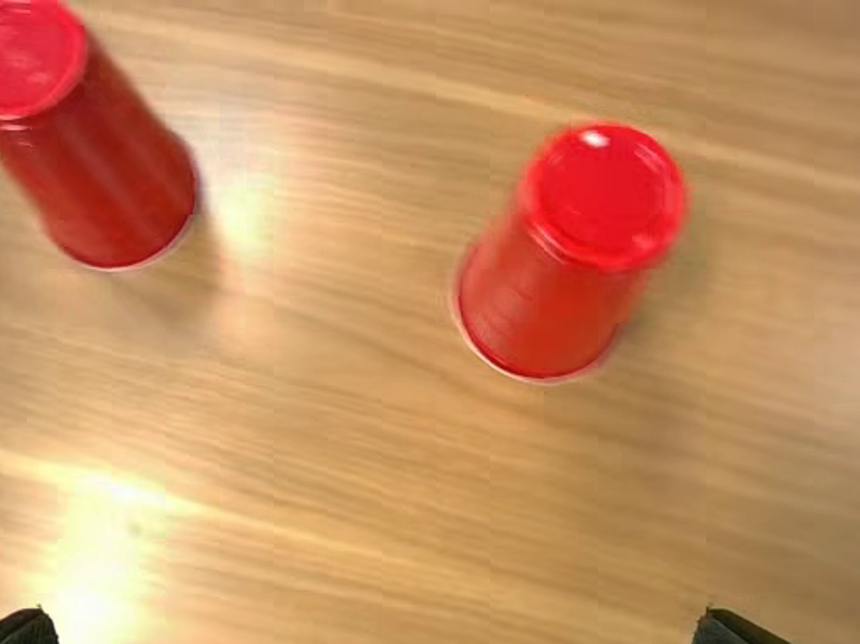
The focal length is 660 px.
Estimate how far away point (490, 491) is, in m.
0.35
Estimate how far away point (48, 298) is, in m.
0.37
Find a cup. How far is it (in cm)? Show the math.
Pixel: (108, 180)
Opposite edges: (12, 176), (127, 79)
Apparent span = sqrt((127 - 12)**2 + (176 - 79)**2) = 150 px
Physical span ~ 7.0 cm
Distance = focal length * physical span / apparent span = 660 * 7.0 / 150 = 30.8 cm
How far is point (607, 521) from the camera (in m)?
0.34
